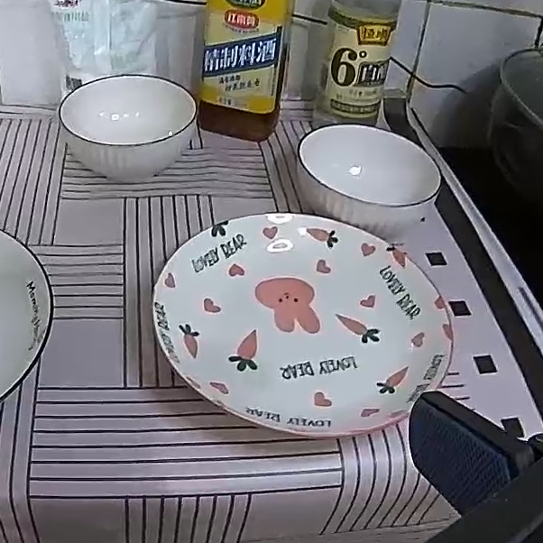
Pushing the bag at pixel <107, 24> from its left side in the image, would it travel toward the middle or the edge of the photo? Return JSON.
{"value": "the middle"}
Is the pixel column number of the bag at pixel <107, 24> higher than that of the image's centre column? Return JSON.
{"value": "no"}
